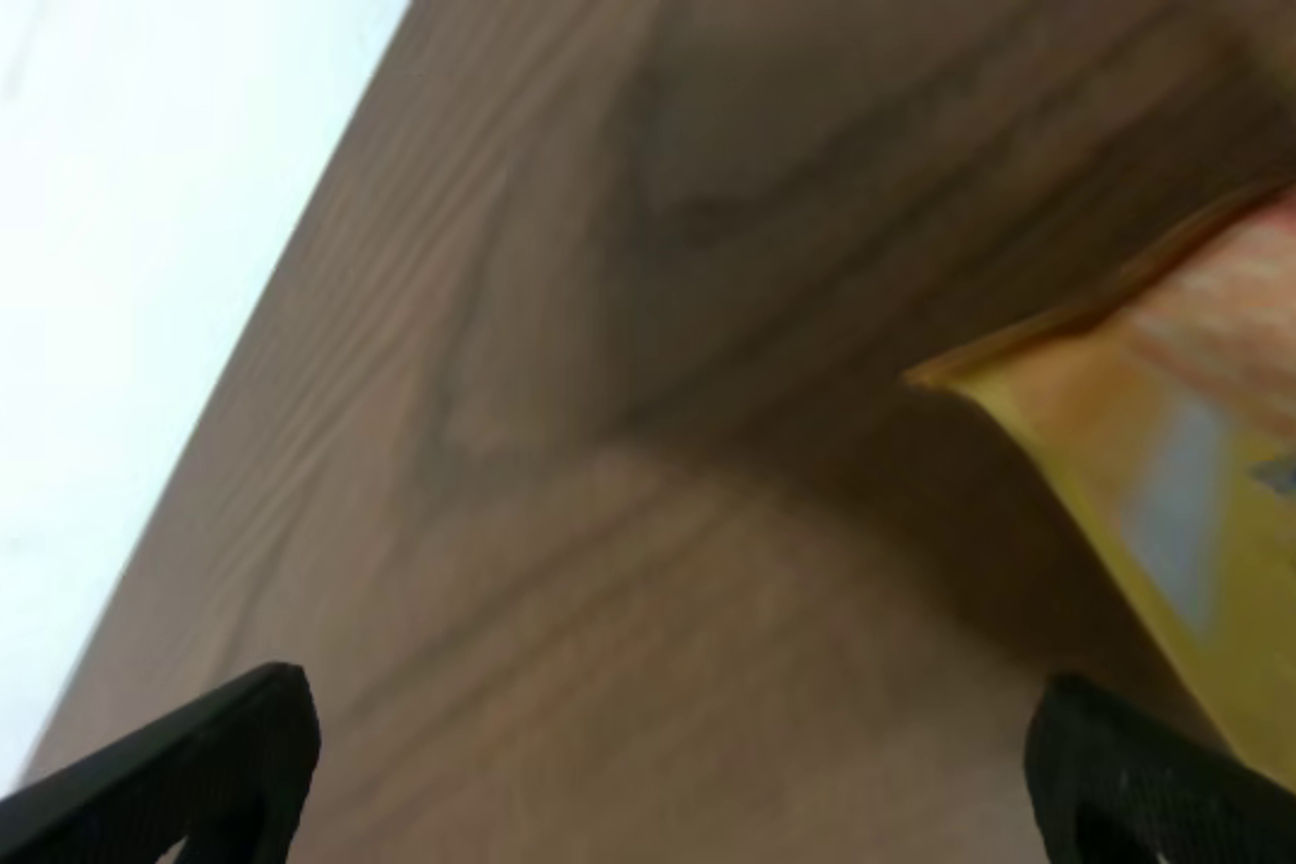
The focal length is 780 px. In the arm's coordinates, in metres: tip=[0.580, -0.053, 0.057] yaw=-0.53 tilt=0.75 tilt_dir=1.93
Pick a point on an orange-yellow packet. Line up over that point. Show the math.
Orange-yellow packet: at (1237, 529)
Where the gripper would land: (843, 617)
Error right in the image ≈ 0.058 m
Error up in the image ≈ 0.024 m
Image right, in the arm's axes = (cos(yaw), sin(yaw)) = (cos(-0.53), sin(-0.53)) = (0.863, -0.506)
Image up, in the arm's axes = (-sin(yaw), cos(yaw)) = (0.506, 0.863)
Move = error right · image right + error up · image up = 0.058 · (0.863, -0.506) + 0.024 · (0.506, 0.863) = (0.062, -0.009) m
New position = tip + move = (0.580, -0.053) + (0.062, -0.009) = (0.642, -0.062) m
Distance to move = √(0.062² + (-0.009)²) = 0.063 m
Lined up before the move (within 0.02 m)? 0.063 ≥ 0.02, so no
